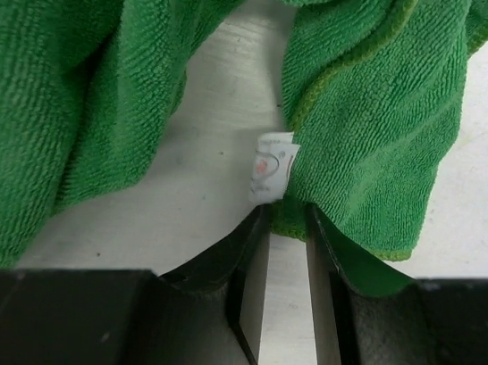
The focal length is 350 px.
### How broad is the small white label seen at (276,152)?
1.5 cm

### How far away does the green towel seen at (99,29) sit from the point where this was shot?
7.8 cm

